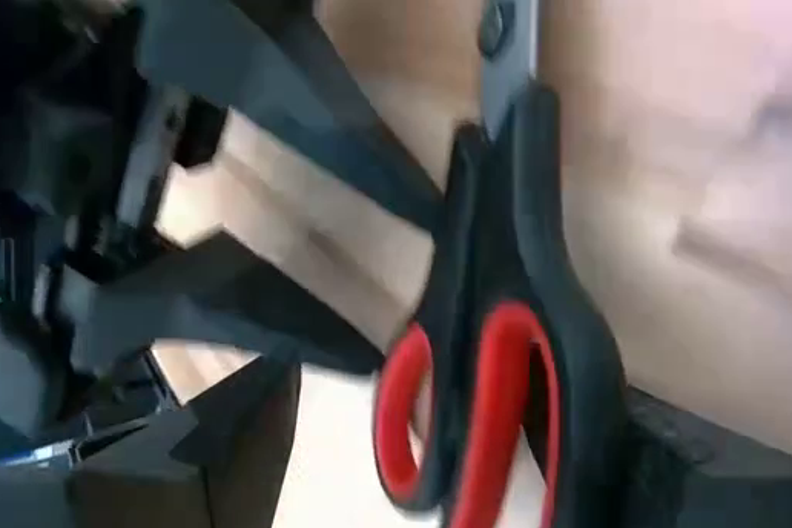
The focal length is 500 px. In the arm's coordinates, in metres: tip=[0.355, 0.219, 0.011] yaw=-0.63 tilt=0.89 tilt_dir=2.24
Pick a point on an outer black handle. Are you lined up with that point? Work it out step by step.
Outer black handle: at (588, 363)
Going straight down, the gripper lands at: (416, 355)
Gap right in the picture ~ 0.043 m
Gap up in the picture ~ 0.012 m
Picture right, in the arm's axes = (cos(yaw), sin(yaw)) = (cos(-0.63), sin(-0.63)) = (0.808, -0.589)
Picture up, in the arm's axes = (-sin(yaw), cos(yaw)) = (0.589, 0.808)
Move = gap right * picture right + gap up * picture up = 0.043 * (0.808, -0.589) + 0.012 * (0.589, 0.808) = (0.042, -0.016) m
Goal = tip + move = (0.355, 0.219) + (0.042, -0.016) = (0.397, 0.203) m
Distance to move = sqrt(0.042**2 + (-0.016)**2) = 0.045 m
Lined up (within 0.02 m)? 0.045 >= 0.02, so no
